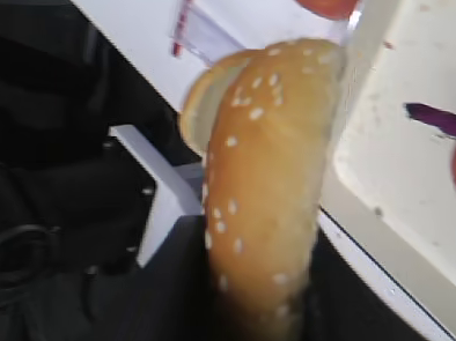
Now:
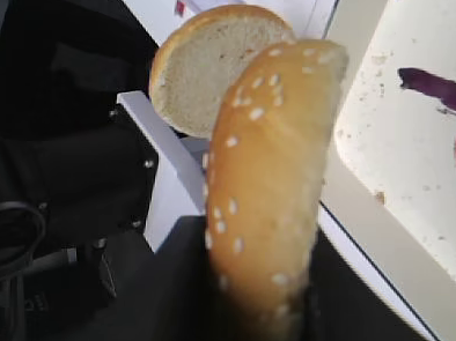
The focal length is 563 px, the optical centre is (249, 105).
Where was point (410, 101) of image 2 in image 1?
[405, 131]
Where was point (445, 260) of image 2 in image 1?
[435, 260]
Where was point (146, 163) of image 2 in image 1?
[144, 190]
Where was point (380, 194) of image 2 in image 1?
[378, 210]
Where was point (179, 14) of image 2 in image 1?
[174, 54]
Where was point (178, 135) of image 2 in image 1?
[174, 164]
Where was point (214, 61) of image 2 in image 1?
hidden
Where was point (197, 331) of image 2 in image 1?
on the gripper
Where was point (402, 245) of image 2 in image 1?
[399, 250]
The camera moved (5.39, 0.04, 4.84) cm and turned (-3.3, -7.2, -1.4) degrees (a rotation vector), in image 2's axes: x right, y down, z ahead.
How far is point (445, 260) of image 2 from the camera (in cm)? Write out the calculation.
Match in image 1: (435, 260)
Lens distortion: small
Corrected for the turn = (435, 260) rotated by (3.3, 7.2, 1.4) degrees = (510, 238)
Shift in x = 510 - 445 = 65 px
Pixels from centre = 510 - 249 = 261 px
Depth = (focal length × move right - pixels from centre × move ahead) / shift = (563 × 5.39 - 261 × 4.84) / 65 = (3034.57 - 1263.24) / 65 = 1771.33 / 65 = 27.3 cm
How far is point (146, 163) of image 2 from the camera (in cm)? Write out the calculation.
Match in image 1: (144, 190)
Lens distortion: small
Corrected for the turn = (144, 190) rotated by (3.3, 7.2, 1.4) degrees = (215, 154)
Shift in x = 215 - 146 = 69 px
Pixels from centre = 215 - 249 = -34 px
Depth = (focal length × move right - pixels from centre × move ahead) / shift = (563 × 5.39 - (-34) × 4.84) / 69 = (3034.57 - (-164.56)) / 69 = 3199.13 / 69 = 46.4 cm
